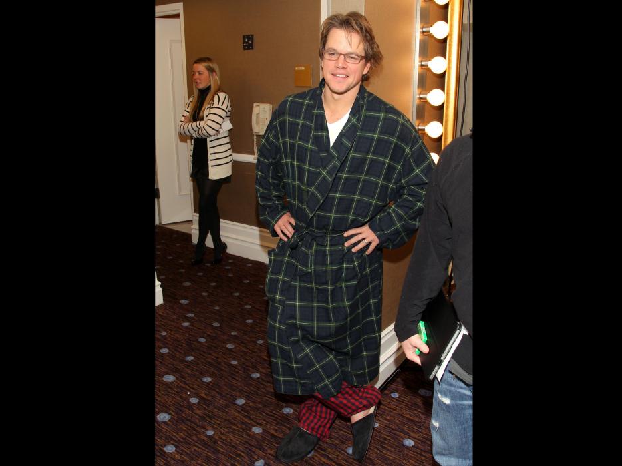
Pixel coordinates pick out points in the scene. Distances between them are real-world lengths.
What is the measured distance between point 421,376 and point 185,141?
3647 millimetres

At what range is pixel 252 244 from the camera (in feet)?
15.2

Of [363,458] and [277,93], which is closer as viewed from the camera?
[363,458]

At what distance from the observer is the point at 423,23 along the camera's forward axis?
235 cm

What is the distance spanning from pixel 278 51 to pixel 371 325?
2.62 m

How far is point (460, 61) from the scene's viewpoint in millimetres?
2463

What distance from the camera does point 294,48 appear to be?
12.9 ft

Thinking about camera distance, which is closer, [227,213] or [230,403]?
[230,403]

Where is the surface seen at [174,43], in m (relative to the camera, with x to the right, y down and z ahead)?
(-1.32, -1.84, 5.26)

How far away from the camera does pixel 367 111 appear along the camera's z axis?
191 cm

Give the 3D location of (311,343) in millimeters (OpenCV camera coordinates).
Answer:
(3, 414, 2035)

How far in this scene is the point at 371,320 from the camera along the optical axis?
2.10 metres

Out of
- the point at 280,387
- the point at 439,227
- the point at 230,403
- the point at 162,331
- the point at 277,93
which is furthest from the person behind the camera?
the point at 277,93

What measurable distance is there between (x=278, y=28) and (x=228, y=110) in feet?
2.32

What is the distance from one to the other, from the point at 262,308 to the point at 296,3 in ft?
7.06

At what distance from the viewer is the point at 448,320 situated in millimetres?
1258

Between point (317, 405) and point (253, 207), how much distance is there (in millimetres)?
2551

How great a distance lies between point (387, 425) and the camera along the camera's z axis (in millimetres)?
2383

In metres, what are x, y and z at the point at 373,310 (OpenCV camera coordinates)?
(0.24, 0.30, 2.09)

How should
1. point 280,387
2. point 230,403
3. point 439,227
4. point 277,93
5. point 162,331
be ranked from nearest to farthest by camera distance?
point 439,227 < point 280,387 < point 230,403 < point 162,331 < point 277,93

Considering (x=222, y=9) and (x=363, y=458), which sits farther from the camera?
(x=222, y=9)

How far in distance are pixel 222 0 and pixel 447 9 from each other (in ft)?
8.46

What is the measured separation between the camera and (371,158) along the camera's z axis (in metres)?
1.91
